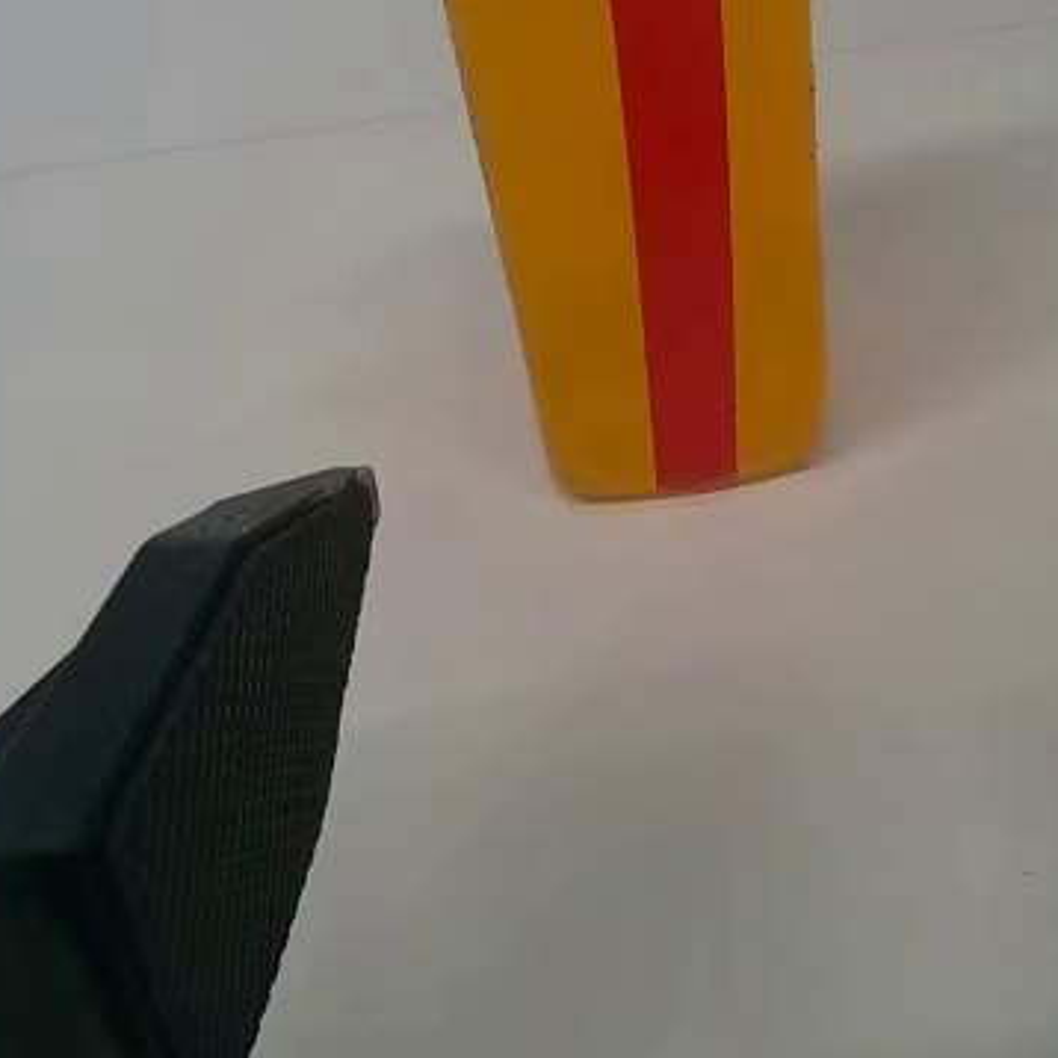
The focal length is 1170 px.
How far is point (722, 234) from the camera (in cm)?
14.8
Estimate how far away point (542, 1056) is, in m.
0.10
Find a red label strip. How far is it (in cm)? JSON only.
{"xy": [672, 104], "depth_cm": 13.9}
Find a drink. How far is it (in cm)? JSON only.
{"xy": [622, 193], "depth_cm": 14.3}
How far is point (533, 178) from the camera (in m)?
0.14
